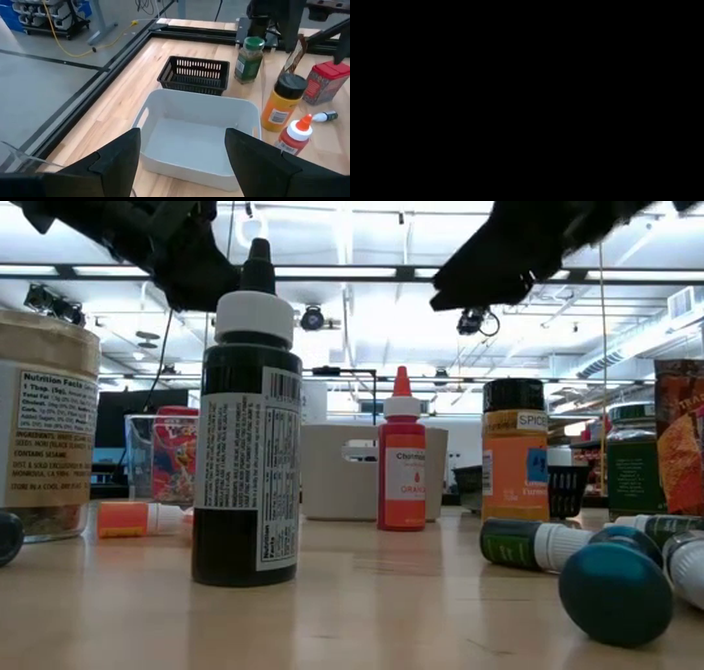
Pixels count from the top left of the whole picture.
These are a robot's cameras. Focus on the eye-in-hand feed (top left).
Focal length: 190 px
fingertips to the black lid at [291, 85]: 27.3 centimeters
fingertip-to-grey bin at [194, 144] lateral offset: 4.2 centimeters to the right
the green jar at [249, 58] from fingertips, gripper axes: 17.9 centimeters to the right, 1.2 centimeters up, 34.6 centimeters forward
